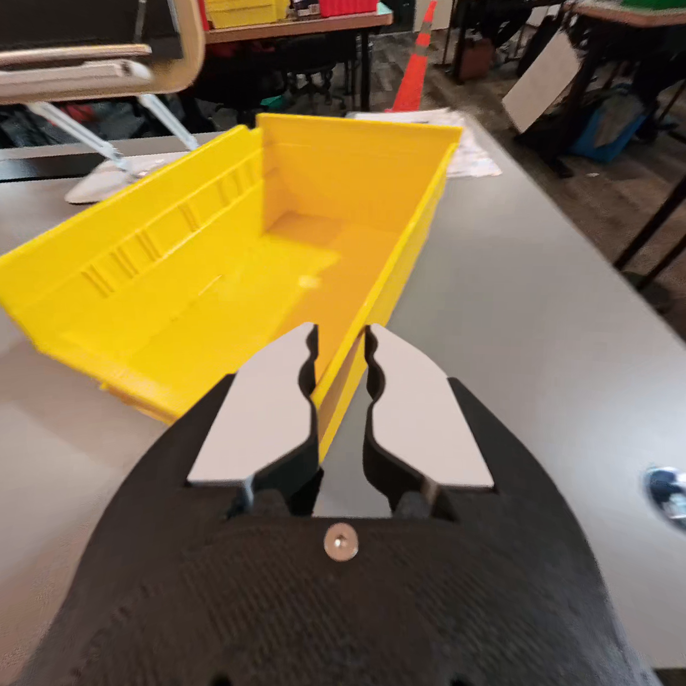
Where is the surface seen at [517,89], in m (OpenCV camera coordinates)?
(1.215, -1.761, 2.000)

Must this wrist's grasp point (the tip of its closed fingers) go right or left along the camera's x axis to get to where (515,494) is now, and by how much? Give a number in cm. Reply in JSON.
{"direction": "right", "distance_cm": 3.8}

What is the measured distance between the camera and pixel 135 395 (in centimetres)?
14.9

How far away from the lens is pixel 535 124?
210.4 cm

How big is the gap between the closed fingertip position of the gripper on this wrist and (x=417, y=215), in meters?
0.095

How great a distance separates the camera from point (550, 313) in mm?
248

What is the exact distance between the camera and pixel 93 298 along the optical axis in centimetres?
20.0

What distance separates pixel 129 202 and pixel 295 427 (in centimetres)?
22.6

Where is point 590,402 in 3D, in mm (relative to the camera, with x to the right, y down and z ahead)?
(171, 41, 198)

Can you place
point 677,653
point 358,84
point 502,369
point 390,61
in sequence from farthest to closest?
point 390,61 > point 358,84 > point 502,369 > point 677,653

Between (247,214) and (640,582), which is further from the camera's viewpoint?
(247,214)

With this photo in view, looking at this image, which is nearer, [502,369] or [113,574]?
[113,574]

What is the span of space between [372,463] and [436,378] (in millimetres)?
37

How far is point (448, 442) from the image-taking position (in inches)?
2.89

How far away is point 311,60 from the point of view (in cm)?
144.7

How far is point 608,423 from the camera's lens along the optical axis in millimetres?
189

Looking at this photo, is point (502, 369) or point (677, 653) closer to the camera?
point (677, 653)

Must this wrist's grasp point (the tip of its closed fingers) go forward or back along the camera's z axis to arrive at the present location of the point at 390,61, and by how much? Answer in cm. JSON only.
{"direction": "forward", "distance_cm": 398.3}

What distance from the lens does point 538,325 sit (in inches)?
9.50

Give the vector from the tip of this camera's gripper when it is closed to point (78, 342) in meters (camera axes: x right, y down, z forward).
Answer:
(-0.181, 0.007, 0.052)

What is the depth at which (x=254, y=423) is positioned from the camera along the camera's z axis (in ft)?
0.254

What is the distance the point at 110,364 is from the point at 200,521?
0.500 feet

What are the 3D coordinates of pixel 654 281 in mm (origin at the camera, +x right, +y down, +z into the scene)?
(1306, -260, 1208)

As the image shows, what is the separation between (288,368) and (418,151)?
0.259m

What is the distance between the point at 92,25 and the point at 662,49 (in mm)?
2254

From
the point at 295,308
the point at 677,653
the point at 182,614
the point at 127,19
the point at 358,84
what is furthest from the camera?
the point at 358,84

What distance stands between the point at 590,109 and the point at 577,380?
8.508 ft
